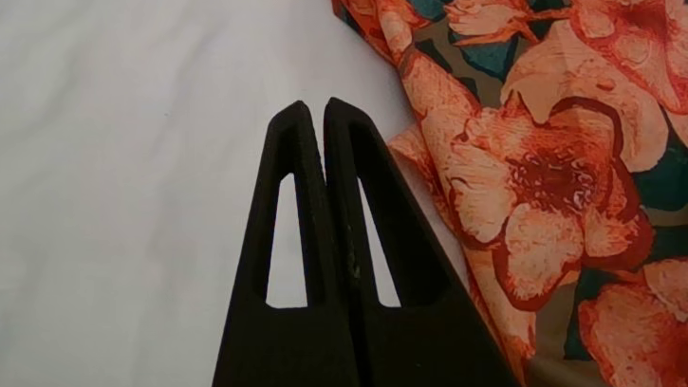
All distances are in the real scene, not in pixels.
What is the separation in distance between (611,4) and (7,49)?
0.33 metres

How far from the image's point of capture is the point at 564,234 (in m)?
0.28

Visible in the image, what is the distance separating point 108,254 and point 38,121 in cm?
8.1

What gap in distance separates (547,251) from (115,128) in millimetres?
209

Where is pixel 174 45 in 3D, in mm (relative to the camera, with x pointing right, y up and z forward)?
(-93, 81, 320)

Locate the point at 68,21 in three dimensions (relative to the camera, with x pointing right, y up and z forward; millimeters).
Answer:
(-153, 95, 318)

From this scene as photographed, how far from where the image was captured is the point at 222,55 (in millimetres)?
321

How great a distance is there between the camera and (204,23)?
328 millimetres

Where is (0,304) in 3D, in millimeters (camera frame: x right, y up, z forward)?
(-154, -50, 261)

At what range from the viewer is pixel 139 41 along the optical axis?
1.045ft

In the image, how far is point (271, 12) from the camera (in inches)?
13.25

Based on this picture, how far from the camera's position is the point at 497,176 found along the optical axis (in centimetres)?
27.8

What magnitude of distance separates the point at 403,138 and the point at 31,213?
0.585ft

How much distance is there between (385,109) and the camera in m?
0.32

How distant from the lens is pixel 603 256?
0.29 m

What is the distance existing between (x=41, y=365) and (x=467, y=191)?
200 millimetres

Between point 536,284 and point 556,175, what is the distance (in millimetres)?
49

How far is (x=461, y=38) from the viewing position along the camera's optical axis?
0.33 m
